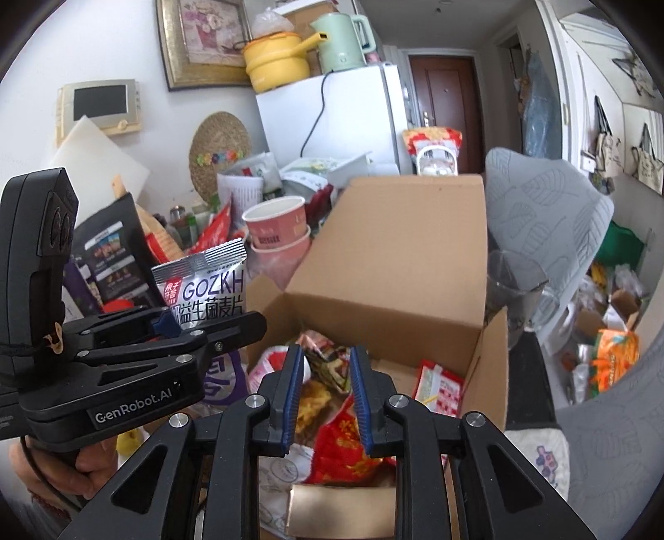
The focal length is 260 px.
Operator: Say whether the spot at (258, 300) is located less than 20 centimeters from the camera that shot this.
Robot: No.
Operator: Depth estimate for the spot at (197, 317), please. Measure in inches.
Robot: 5 inches.
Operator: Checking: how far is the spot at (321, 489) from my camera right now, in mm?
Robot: 140 millimeters.
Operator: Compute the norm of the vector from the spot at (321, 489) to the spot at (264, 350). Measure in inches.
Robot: 7 inches.
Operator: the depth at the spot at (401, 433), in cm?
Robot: 7 centimeters.
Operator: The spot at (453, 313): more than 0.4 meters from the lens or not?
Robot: No.
